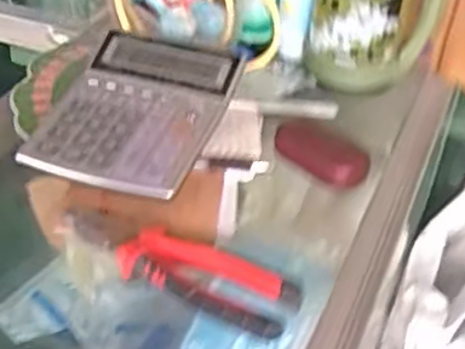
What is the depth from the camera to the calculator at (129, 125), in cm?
64.4
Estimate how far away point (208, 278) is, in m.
0.520
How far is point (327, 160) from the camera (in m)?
0.621
